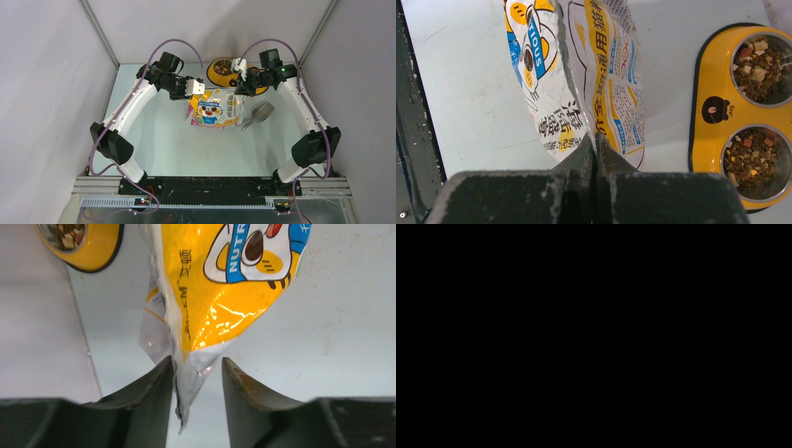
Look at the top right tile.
<question>The yellow double-bowl feeder located at [718, 112] - right of the hand or not? (Y/N)</question>
<answer>Y</answer>
<question>How far ahead of the fingertips, along the approach axis, is the yellow double-bowl feeder located at [718, 112]? [m]</question>
<answer>~0.15 m</answer>
